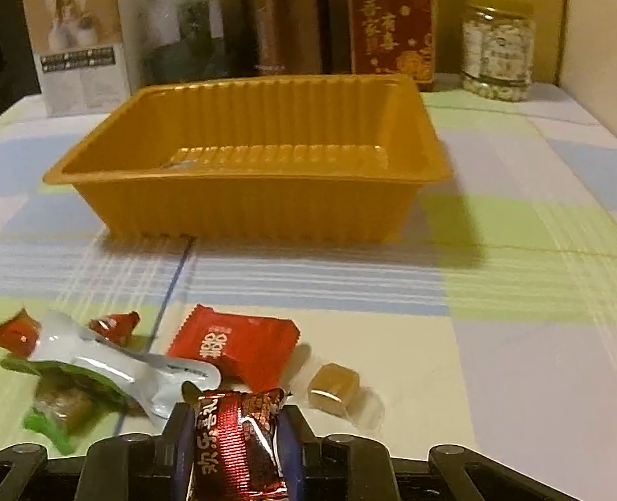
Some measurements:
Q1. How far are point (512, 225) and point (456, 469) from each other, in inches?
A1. 12.5 inches.

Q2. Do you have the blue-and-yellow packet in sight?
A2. No.

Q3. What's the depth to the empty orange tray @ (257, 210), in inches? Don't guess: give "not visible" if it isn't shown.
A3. 12.9 inches.

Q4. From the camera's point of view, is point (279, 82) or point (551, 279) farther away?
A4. Point (279, 82).

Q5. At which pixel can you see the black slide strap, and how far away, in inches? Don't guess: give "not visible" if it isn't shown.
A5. not visible

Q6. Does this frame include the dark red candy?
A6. Yes.

